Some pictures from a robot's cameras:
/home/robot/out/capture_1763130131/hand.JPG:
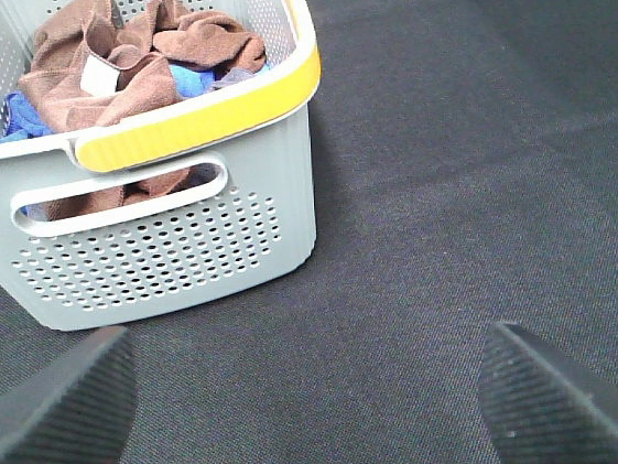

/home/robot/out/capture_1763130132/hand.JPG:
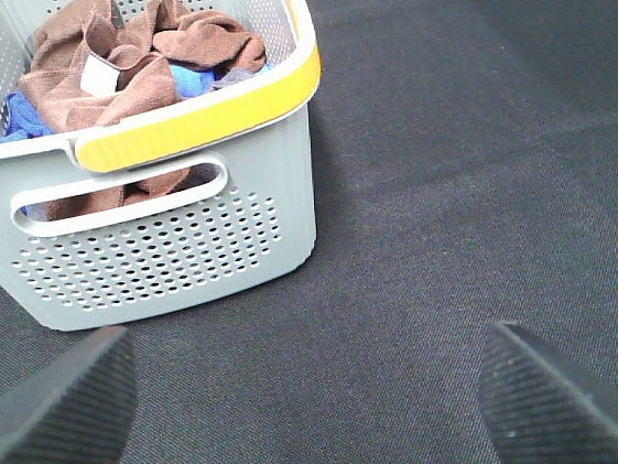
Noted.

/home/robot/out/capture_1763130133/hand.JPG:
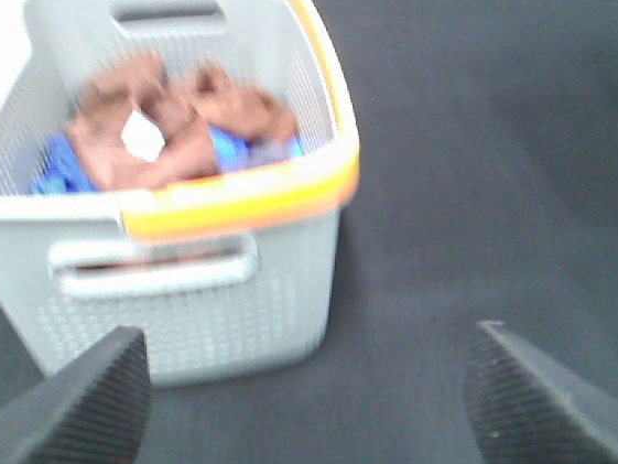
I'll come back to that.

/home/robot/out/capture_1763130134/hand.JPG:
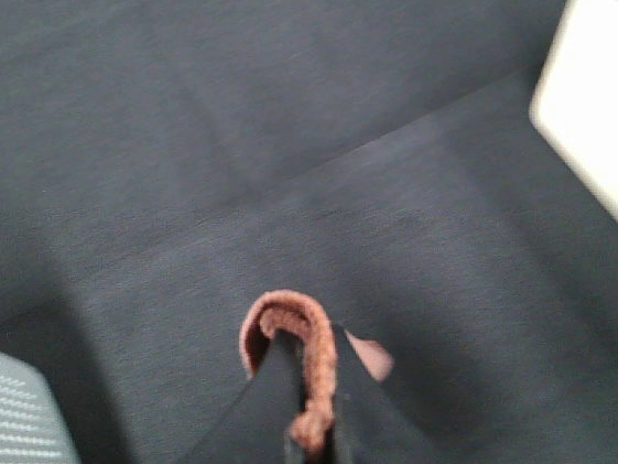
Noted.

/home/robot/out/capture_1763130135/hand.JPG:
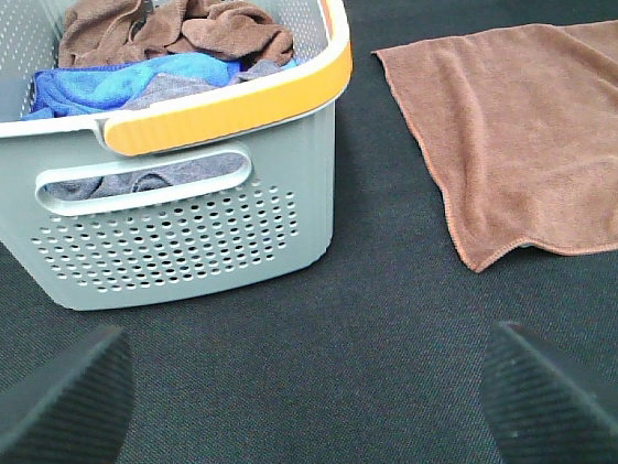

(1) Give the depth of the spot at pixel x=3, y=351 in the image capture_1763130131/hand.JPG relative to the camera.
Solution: About 42.3 centimeters
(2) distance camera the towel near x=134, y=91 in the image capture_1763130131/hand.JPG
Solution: About 38.5 centimeters
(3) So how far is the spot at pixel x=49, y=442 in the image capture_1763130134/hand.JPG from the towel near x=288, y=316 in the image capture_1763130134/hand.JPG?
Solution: About 37.6 centimeters
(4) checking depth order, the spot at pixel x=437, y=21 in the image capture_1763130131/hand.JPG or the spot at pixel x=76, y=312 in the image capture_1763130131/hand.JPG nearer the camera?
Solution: The spot at pixel x=76, y=312 in the image capture_1763130131/hand.JPG
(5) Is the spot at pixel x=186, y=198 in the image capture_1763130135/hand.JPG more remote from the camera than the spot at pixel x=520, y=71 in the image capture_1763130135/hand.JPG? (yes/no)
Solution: No
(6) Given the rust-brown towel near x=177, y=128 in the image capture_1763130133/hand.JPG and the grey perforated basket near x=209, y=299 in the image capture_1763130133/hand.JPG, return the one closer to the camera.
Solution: The grey perforated basket
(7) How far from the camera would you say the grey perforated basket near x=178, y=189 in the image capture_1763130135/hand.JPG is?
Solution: About 33.1 centimeters
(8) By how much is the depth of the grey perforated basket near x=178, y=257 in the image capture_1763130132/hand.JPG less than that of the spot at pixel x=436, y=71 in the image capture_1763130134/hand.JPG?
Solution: 21.9 centimeters
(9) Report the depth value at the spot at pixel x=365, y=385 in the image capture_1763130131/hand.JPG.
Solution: About 37.9 centimeters
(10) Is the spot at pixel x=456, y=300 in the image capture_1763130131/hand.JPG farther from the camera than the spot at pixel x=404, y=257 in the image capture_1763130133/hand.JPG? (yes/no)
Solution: No
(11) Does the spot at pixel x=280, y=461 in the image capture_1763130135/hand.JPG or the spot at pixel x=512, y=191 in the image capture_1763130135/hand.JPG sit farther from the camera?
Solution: The spot at pixel x=512, y=191 in the image capture_1763130135/hand.JPG
